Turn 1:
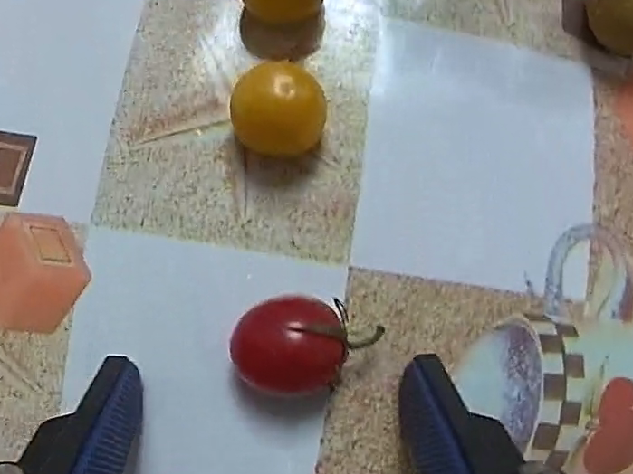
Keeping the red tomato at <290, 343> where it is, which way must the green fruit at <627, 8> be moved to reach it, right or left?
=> left
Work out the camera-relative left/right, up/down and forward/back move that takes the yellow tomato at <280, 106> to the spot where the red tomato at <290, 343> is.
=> 2 mm right, 48 mm down, 8 mm back
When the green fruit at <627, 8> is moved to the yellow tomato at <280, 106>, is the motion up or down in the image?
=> down
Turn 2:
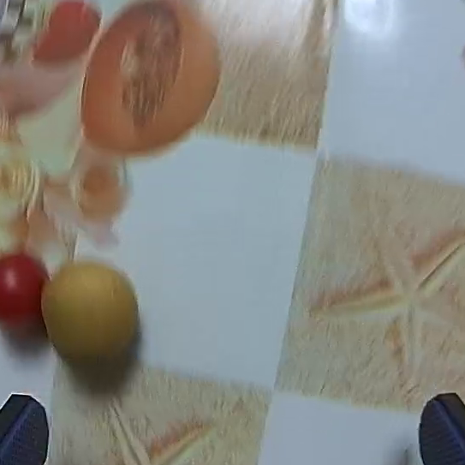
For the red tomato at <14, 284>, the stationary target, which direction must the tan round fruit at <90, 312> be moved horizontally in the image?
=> left
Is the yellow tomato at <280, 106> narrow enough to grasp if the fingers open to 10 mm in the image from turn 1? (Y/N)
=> N
